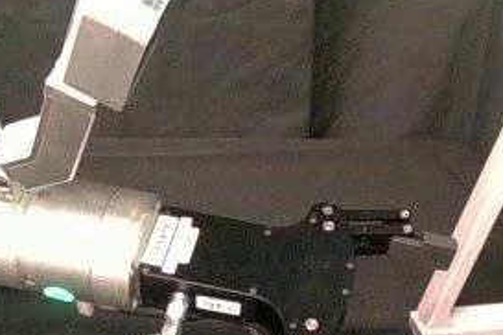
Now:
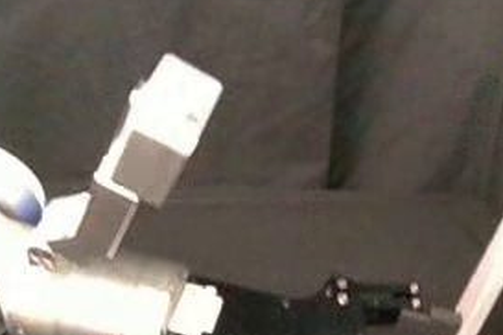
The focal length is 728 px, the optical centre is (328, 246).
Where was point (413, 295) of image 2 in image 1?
[404, 220]
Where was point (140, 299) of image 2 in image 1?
[109, 230]
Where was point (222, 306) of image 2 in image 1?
[198, 237]
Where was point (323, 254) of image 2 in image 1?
[305, 198]
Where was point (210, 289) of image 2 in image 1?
[186, 221]
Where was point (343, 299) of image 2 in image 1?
[329, 226]
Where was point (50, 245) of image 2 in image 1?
[4, 169]
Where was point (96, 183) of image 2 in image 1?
[49, 88]
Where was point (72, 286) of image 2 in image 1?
[33, 219]
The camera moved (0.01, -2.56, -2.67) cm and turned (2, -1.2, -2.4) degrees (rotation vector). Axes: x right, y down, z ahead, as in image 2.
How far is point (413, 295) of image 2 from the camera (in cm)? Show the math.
In image 1: (404, 220)
Lens distortion: small
Corrected for the turn = (404, 220) rotated by (-2, 1.2, 2.4) degrees = (420, 249)
Shift in y = 249 - 295 = -46 px
Pixels from centre = 249 - 246 = 3 px
Depth = (focal length × move down - pixels from centre × move ahead) / shift = (728 × (-2.56) - 3 × (-2.67)) / (-46) = (-1863.68 - (-8.01)) / (-46) = -1855.67 / (-46) = 40.3 cm
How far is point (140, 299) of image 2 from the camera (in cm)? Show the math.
In image 1: (109, 230)
Lens distortion: small
Corrected for the turn = (109, 230) rotated by (-2, 1.2, 2.4) degrees = (126, 247)
Shift in y = 247 - 299 = -52 px
Pixels from centre = 247 - 246 = 1 px
Depth = (focal length × move down - pixels from centre × move ahead) / shift = (728 × (-2.56) - 1 × (-2.67)) / (-52) = (-1863.68 - (-2.67)) / (-52) = -1861.01 / (-52) = 35.8 cm
